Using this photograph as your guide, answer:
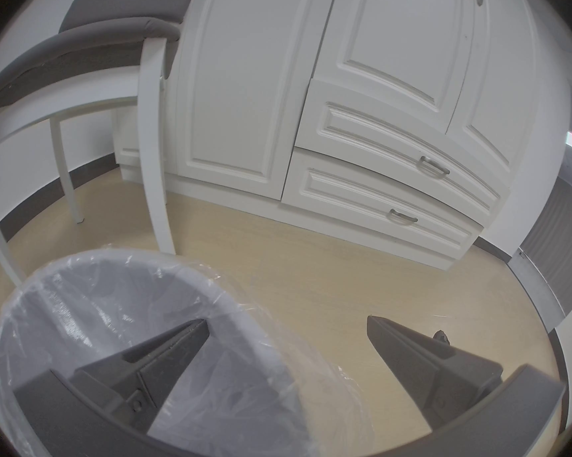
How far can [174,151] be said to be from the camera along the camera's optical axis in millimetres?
505

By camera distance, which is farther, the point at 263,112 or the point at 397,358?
the point at 263,112

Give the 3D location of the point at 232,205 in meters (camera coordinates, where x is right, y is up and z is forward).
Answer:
(-0.194, 0.086, 0.606)

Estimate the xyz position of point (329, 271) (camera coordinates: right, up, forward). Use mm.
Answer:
(121, -119, 468)

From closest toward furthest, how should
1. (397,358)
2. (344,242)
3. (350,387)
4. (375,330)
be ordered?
1. (397,358)
2. (375,330)
3. (350,387)
4. (344,242)

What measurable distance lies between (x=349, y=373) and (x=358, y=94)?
60.9 centimetres

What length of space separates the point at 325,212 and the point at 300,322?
34.5 centimetres

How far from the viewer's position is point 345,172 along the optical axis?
46.7 cm

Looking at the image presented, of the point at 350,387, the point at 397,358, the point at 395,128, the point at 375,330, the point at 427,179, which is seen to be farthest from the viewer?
the point at 427,179

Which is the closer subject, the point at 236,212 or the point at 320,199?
the point at 320,199

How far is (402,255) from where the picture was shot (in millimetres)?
596

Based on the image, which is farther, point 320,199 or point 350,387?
point 320,199

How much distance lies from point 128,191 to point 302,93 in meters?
0.750

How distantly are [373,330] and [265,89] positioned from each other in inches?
20.69

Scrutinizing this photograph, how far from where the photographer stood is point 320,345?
0.961 ft

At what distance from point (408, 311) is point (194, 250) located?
0.611 m

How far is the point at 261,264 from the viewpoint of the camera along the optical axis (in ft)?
1.431

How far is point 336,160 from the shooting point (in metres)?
0.450

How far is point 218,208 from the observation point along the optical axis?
23.67 inches

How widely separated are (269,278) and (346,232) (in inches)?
12.92

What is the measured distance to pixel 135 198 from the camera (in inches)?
20.94

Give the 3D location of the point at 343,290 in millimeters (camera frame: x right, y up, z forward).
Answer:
(152, -161, 421)

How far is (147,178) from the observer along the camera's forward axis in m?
0.183
